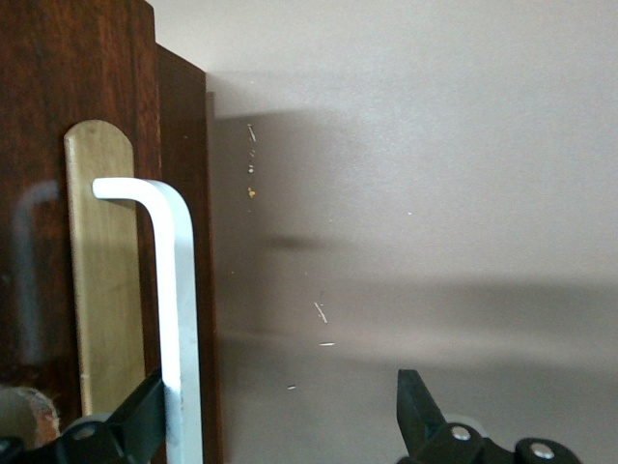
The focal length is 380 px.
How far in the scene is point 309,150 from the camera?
0.267 m

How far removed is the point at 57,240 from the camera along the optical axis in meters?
0.135

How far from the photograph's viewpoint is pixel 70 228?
139 millimetres

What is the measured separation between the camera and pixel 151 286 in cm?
17.0

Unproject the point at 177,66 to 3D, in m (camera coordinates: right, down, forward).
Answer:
(-0.090, -0.113, 0.248)

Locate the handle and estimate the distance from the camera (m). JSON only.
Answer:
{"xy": [178, 289], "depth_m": 0.131}

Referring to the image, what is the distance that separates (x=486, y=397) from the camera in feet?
0.809

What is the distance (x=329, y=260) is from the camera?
270 millimetres

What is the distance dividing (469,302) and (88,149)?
228 millimetres

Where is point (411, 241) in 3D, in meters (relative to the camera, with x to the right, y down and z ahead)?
(0.067, 0.003, 0.252)

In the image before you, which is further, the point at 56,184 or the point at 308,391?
the point at 308,391

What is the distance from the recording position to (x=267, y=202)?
0.280 metres

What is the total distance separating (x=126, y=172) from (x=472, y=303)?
21.5cm

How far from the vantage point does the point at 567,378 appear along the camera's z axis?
0.759ft

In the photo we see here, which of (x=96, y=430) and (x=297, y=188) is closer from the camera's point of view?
(x=96, y=430)

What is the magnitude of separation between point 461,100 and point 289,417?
0.259 metres

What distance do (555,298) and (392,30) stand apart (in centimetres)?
19.9

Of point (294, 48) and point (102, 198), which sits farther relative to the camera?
point (294, 48)
